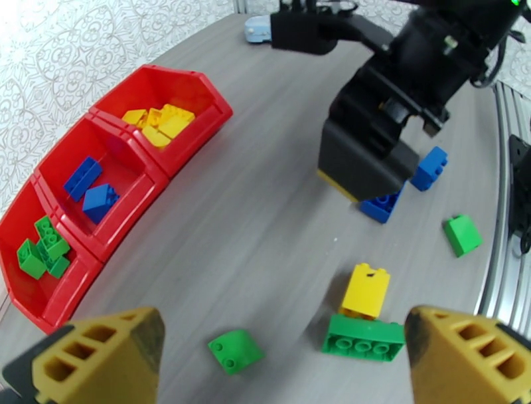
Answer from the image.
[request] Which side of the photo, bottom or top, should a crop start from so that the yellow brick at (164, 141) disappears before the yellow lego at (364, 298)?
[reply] top
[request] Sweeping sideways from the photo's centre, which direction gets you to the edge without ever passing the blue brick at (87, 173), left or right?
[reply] right
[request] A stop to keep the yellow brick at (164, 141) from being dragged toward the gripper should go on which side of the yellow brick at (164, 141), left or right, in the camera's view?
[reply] right
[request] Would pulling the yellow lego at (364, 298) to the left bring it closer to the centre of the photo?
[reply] yes
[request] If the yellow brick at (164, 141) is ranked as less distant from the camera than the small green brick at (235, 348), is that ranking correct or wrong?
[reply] wrong
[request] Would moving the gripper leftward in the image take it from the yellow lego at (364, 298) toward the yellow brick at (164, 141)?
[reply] yes
